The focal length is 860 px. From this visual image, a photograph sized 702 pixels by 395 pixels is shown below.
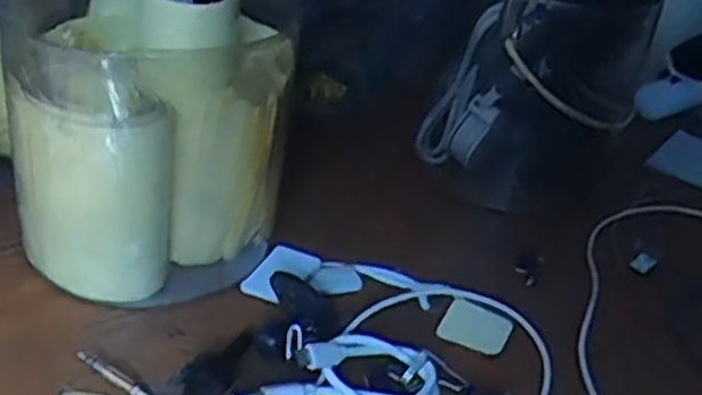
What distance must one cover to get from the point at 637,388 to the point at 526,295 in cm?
7.5

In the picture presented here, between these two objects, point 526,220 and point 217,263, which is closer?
point 217,263

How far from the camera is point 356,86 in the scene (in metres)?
0.548

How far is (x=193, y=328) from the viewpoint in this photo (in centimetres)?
38.5

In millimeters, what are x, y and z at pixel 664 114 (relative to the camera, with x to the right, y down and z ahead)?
(227, -60, 624)

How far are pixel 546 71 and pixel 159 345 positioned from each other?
0.770 feet

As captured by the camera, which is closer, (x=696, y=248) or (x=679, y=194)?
(x=696, y=248)

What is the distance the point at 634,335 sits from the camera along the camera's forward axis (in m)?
0.404

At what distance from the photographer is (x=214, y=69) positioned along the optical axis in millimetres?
377

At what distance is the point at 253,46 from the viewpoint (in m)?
0.406

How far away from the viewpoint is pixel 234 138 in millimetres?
392

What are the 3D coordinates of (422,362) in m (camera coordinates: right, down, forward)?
(0.030, 0.070, 0.368)

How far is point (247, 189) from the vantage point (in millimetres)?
412

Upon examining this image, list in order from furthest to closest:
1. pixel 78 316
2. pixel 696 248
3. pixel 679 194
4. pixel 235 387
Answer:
pixel 679 194
pixel 696 248
pixel 78 316
pixel 235 387

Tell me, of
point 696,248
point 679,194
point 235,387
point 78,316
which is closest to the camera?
point 235,387

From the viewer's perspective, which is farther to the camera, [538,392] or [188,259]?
[188,259]

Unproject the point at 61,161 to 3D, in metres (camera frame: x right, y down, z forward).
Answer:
(-0.120, -0.015, 0.357)

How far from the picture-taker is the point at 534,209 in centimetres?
49.4

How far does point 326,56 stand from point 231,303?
19.6 centimetres

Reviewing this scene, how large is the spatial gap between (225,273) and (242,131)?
7.3 centimetres

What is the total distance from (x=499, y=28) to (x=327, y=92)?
0.448 feet

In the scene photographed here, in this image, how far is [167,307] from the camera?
396 mm
